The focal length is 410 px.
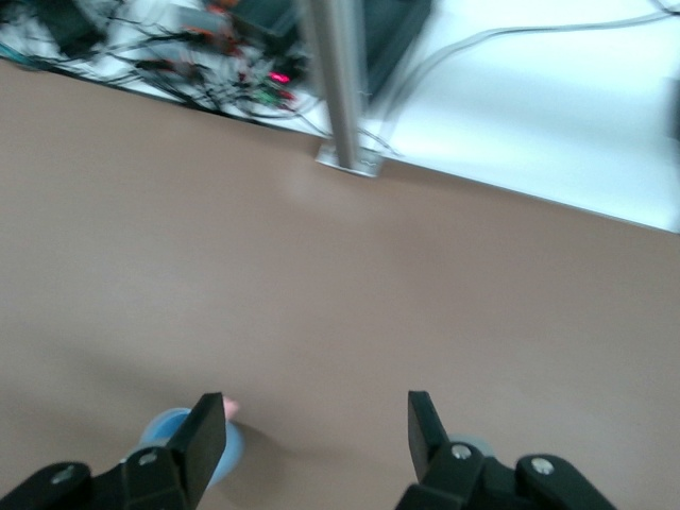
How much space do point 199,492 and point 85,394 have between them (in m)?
0.486

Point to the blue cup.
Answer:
(230, 452)

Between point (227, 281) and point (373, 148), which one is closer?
point (227, 281)

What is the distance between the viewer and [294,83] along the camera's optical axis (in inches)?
26.10

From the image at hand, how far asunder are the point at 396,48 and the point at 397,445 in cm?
55.9

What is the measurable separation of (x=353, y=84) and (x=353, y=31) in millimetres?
59

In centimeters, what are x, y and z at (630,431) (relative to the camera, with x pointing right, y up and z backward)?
(32.3, -19.7, -45.7)

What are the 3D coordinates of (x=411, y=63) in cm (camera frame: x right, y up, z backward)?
(11.2, 31.5, -66.6)

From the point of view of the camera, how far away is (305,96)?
2.157ft

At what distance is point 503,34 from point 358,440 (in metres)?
0.656

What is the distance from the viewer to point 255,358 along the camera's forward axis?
515mm

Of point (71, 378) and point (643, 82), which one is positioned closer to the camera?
point (71, 378)

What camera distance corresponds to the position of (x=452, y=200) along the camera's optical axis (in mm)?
571

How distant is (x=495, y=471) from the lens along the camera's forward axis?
0.357ft

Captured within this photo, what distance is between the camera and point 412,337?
51.2cm

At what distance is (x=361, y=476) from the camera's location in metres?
0.462

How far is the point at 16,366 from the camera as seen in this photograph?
53.4cm

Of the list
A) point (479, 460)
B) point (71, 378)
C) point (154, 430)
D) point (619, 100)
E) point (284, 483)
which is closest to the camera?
point (479, 460)
